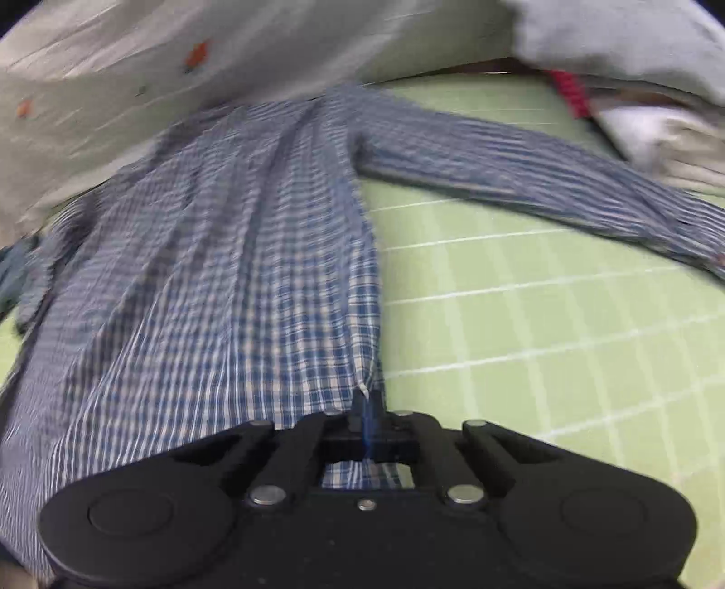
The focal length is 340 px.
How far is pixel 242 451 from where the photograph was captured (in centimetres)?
7.2

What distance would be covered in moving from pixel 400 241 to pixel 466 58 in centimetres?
40.1

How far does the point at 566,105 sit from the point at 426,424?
0.491m

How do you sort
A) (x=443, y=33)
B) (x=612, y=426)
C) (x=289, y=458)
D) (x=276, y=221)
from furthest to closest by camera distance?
(x=443, y=33) → (x=276, y=221) → (x=612, y=426) → (x=289, y=458)

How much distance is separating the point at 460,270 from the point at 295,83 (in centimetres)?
45.0

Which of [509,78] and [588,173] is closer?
[588,173]

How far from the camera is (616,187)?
224 millimetres

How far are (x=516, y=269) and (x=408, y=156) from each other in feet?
0.471

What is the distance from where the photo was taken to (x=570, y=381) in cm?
16.0

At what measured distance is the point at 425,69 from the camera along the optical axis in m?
0.422

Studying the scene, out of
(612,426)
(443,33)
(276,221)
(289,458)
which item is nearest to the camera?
(289,458)

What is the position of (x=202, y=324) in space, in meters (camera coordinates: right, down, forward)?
(-0.120, 0.008, 0.216)

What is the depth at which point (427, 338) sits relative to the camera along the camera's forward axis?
0.194m

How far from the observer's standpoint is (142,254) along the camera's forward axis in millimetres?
279

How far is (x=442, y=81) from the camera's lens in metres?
0.430

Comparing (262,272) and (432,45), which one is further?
(432,45)

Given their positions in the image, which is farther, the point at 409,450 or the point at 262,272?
the point at 262,272

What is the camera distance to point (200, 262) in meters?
0.249

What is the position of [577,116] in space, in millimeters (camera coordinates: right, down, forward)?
(273, -261, 326)

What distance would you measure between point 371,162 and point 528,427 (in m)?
0.255

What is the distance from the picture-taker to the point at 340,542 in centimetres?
4.4

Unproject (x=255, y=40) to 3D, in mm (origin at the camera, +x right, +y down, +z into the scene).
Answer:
(-178, -420, 365)

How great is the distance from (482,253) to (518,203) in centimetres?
6.1
